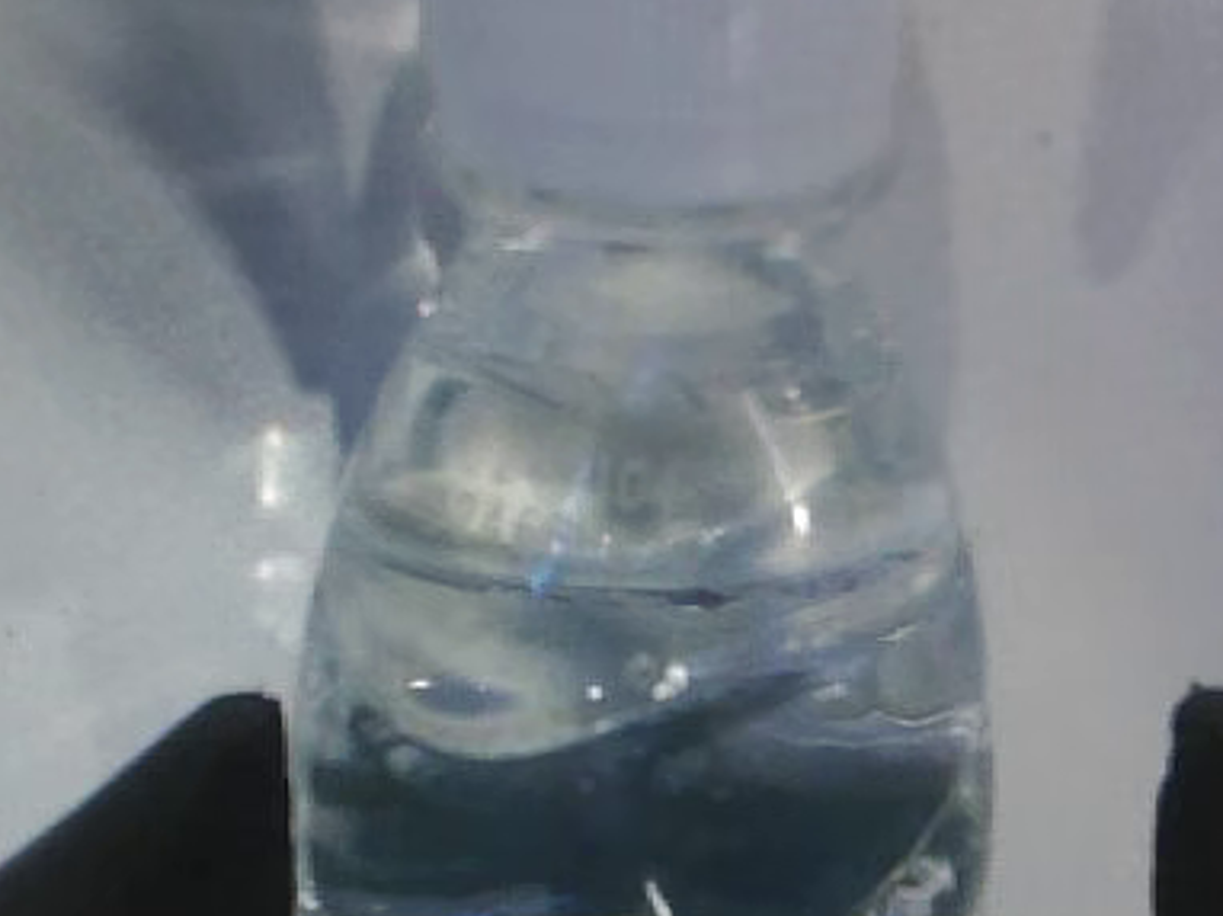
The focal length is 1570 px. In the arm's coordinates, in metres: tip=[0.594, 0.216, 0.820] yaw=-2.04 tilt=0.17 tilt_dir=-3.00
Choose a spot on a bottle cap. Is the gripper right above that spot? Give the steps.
Bottle cap: pixel (657, 20)
Spot straight below the gripper: (728, 806)
Gap right in the image: about -0.005 m
Gap up in the image: about 0.060 m
Image right, in the arm's axes = (cos(yaw), sin(yaw)) = (cos(-2.04), sin(-2.04)) = (-0.452, -0.892)
Image up, in the arm's axes = (-sin(yaw), cos(yaw)) = (0.892, -0.452)
Move = gap right * image right + gap up * image up = -0.005 * (-0.452, -0.892) + 0.060 * (0.892, -0.452) = (0.056, -0.023) m
Goal = tip + move = (0.594, 0.216) + (0.056, -0.023) = (0.650, 0.193) m
Distance to move = sqrt(0.056^2 + (-0.023)^2) = 0.061 m
Lined up (within 0.02 m)? 0.061 >= 0.02, so no
